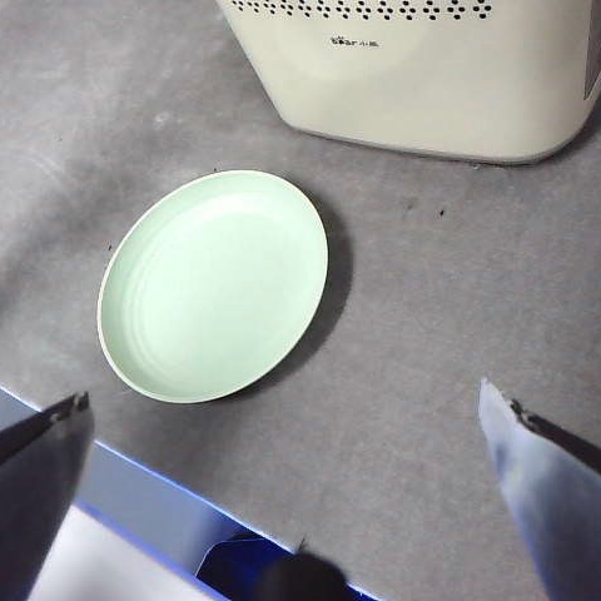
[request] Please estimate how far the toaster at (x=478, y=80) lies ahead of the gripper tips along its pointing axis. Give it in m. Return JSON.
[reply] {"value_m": 0.240}
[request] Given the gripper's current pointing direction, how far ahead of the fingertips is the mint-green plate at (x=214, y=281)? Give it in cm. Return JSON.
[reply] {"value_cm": 31.4}
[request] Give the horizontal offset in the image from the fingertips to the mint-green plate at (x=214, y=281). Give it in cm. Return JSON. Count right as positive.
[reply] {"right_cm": -6.2}
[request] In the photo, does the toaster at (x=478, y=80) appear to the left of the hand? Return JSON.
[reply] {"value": false}
